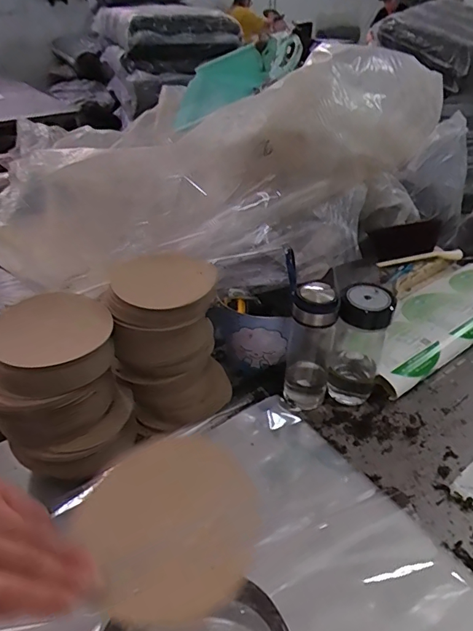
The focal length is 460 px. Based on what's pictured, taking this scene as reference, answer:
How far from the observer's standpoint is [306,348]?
2.333 feet

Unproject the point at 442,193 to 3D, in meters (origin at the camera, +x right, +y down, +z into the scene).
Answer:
(0.490, -0.290, 1.081)

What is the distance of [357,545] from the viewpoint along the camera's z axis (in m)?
0.524

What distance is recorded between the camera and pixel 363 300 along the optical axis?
0.625 metres

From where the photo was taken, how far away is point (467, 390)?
0.738m

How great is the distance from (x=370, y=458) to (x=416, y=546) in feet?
0.442

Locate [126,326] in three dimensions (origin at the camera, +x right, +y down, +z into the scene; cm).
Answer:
(-13.8, 1.4, 57.3)

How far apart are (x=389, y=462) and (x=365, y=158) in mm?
625

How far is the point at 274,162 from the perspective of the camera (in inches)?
33.93

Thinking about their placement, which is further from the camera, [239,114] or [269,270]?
[239,114]

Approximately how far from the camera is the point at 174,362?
1.998ft

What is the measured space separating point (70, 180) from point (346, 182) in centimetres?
55.8

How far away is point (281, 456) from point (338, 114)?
62.8 centimetres

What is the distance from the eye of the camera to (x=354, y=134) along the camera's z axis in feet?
2.922

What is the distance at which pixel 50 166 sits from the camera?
2.582ft

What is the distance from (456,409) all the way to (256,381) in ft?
1.025

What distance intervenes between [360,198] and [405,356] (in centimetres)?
35.9

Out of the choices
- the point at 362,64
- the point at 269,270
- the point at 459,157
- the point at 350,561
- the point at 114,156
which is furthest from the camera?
the point at 459,157

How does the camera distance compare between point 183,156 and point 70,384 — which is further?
point 183,156

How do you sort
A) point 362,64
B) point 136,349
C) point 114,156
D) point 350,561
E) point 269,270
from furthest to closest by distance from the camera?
point 362,64
point 114,156
point 269,270
point 136,349
point 350,561

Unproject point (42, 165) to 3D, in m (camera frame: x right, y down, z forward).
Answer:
(-0.333, -0.257, 0.782)

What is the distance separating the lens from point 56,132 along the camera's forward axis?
1.172 meters

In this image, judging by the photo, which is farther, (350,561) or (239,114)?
(239,114)
